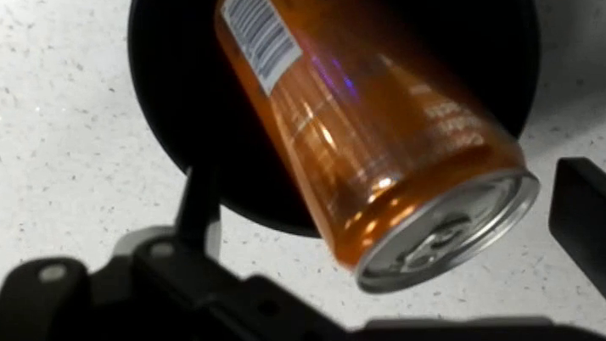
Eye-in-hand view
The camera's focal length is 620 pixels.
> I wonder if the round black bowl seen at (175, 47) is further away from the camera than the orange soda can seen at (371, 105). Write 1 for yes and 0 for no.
1
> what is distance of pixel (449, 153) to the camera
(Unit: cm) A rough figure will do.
14 cm
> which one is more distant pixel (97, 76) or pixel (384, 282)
Pixel (97, 76)
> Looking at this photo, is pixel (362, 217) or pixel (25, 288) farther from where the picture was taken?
Pixel (362, 217)
